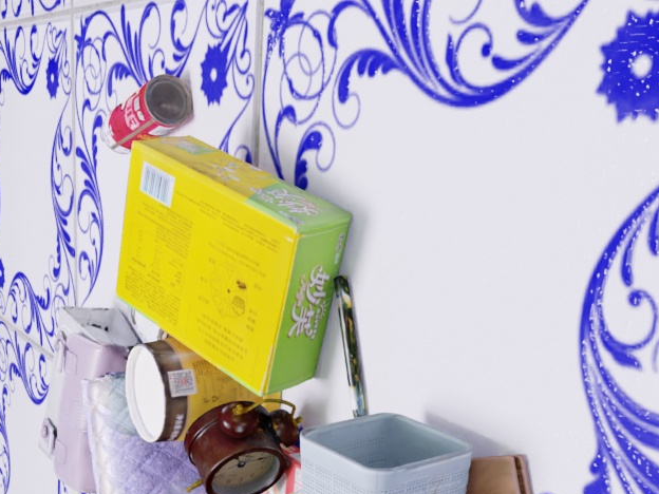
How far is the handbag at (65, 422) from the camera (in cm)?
120.1
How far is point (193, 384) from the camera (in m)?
0.86
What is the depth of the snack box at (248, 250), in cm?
84.2
